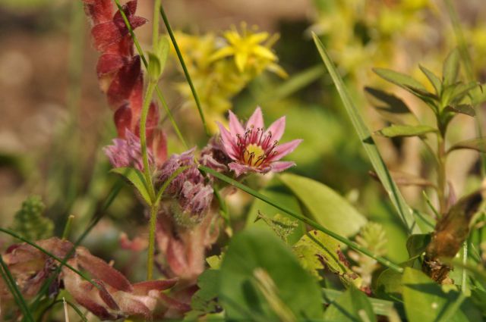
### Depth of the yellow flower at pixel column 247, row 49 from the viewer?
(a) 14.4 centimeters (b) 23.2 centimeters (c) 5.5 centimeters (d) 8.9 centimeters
(b) 23.2 centimeters

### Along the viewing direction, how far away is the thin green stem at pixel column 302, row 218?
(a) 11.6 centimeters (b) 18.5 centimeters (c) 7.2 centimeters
(b) 18.5 centimeters

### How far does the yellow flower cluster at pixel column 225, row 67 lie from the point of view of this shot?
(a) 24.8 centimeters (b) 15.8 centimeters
(a) 24.8 centimeters

